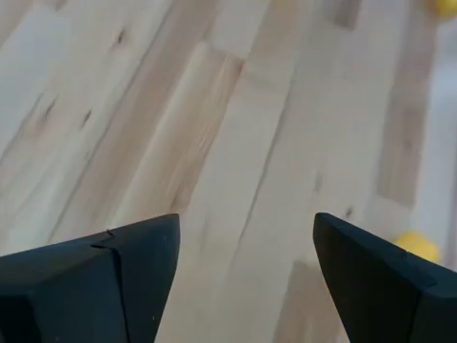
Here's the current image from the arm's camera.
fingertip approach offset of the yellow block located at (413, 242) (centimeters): 9.8
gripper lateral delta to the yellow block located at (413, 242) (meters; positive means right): 0.132
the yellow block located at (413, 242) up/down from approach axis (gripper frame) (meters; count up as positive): -0.068
